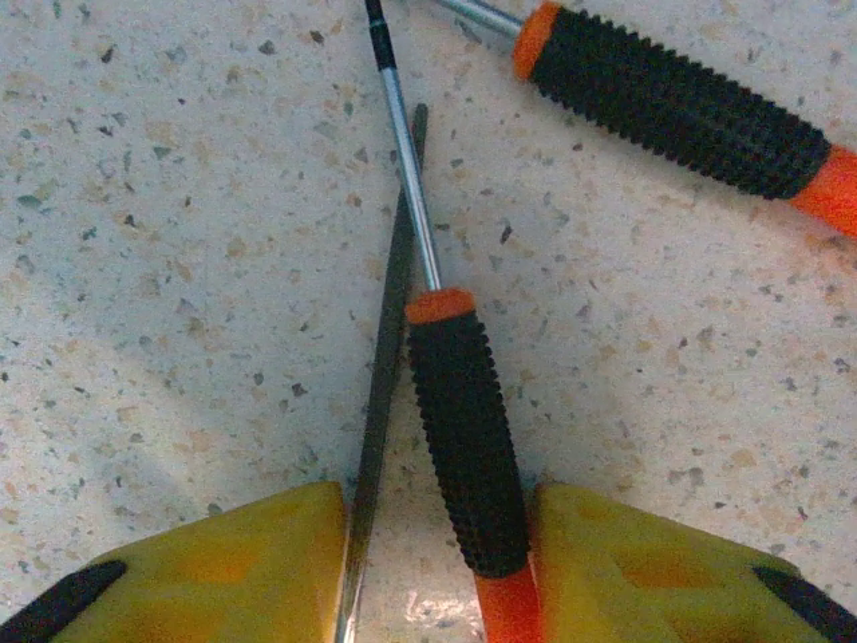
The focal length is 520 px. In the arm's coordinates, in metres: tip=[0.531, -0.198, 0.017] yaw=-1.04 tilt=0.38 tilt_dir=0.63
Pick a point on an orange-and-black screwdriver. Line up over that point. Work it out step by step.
Orange-and-black screwdriver: pixel (462, 417)
Spot straight below the gripper: (435, 509)
Offset right in the picture ≈ 0.005 m
Offset up in the picture ≈ 0.020 m
Picture right, in the arm's axes = (cos(yaw), sin(yaw)) = (cos(-1.04), sin(-1.04)) = (0.506, -0.862)
Picture up, in the arm's axes = (-sin(yaw), cos(yaw)) = (0.862, 0.506)
Move = offset right * picture right + offset up * picture up = 0.005 * (0.506, -0.862) + 0.020 * (0.862, 0.506) = (0.020, 0.006) m
Goal = tip + move = (0.531, -0.198) + (0.020, 0.006) = (0.551, -0.192) m
Length of the move = sqrt(0.020^2 + 0.006^2) = 0.021 m
Lined up already (within 0.02 m)? 0.021 >= 0.02, so no
